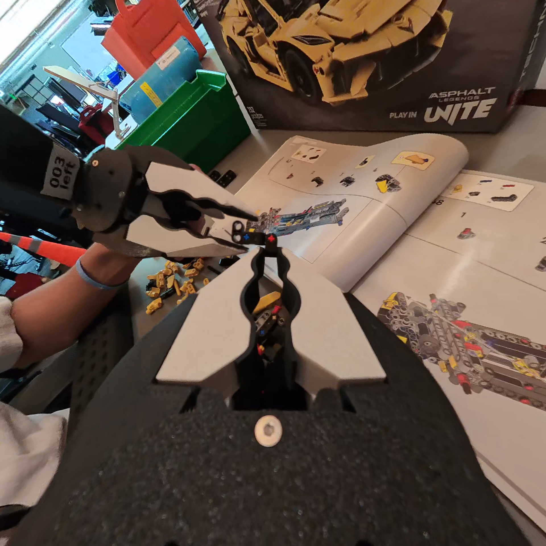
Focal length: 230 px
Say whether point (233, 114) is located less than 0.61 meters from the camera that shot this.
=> yes
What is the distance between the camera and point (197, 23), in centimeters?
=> About 195.6 centimeters from the camera.
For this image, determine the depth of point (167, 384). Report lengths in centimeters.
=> Estimated at 6.3 centimeters.
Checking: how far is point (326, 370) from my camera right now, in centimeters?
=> Looks like 6.5 centimeters.
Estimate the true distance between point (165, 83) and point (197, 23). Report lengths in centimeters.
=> Roughly 171.2 centimeters in a straight line.
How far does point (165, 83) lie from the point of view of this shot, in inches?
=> About 36.8 inches from the camera.
